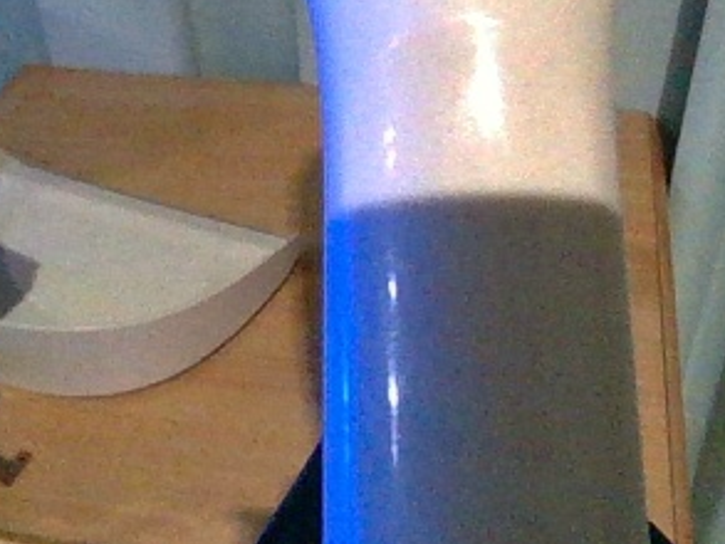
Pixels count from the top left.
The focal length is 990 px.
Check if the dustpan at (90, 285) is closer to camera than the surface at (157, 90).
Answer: Yes.
